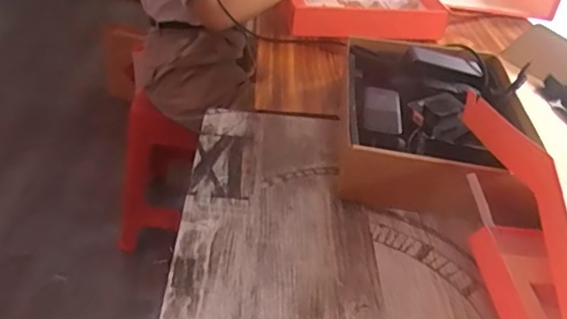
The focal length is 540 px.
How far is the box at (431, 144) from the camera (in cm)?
81.6
